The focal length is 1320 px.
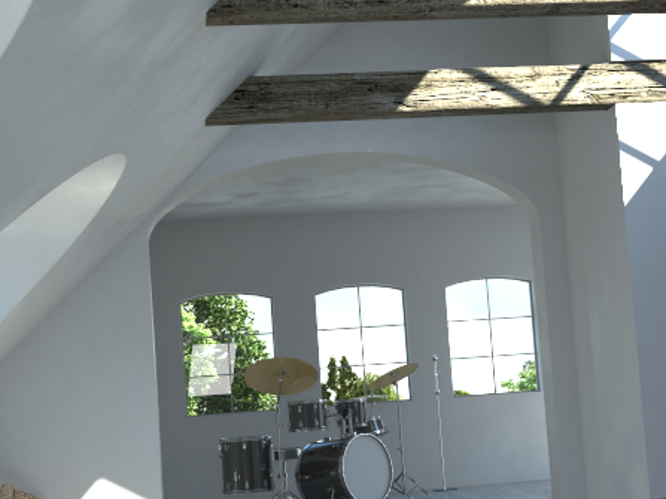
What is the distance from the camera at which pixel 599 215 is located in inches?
315

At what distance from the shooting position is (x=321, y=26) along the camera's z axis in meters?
8.09

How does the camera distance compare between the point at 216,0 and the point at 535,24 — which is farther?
the point at 535,24

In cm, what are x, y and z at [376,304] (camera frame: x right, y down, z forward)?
(46, 58, 1392)

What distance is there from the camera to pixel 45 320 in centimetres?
838

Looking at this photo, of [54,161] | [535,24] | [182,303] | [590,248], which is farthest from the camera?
[182,303]

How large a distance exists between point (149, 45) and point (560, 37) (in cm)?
421

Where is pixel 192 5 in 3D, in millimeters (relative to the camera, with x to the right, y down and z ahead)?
(-534, -936, 5138)

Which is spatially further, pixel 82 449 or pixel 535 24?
pixel 535 24

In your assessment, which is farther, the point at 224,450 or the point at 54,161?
the point at 224,450

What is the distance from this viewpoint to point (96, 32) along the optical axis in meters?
4.38

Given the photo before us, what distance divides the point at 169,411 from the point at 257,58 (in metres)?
6.95

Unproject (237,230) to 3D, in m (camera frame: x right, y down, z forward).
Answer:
(-0.98, -0.20, 13.77)

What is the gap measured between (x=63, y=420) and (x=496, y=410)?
649 centimetres

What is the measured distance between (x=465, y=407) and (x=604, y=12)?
334 inches

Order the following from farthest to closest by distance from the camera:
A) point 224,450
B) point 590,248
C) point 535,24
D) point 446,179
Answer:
point 446,179
point 224,450
point 535,24
point 590,248

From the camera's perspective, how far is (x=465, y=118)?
8810 mm

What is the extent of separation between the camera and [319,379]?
13661 mm

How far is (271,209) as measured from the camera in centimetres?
1329

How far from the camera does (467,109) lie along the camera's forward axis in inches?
297

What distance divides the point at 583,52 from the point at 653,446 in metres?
2.48

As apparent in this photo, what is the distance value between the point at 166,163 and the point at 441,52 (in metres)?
2.32

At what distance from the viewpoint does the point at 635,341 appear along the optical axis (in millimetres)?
7452
